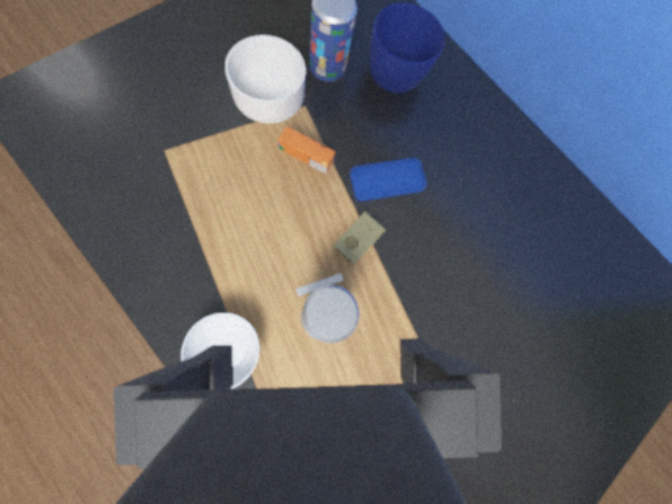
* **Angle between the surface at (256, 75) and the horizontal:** 0 deg
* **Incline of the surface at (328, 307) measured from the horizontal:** 0 deg
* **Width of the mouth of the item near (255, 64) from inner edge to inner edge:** 11.9cm
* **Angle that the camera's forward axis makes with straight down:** 15 deg
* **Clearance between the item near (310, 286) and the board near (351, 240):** 2.4cm
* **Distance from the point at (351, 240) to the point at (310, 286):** 9.9cm
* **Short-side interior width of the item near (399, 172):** 5.6cm
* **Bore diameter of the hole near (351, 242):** 2.2cm
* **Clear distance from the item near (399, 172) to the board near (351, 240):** 2.3cm
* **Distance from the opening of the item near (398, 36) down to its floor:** 8.0cm
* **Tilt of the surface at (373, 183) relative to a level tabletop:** 0 deg
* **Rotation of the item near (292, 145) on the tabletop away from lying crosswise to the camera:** 27 deg
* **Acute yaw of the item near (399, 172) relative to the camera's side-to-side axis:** 12 deg
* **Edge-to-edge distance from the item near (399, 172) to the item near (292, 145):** 3.4cm
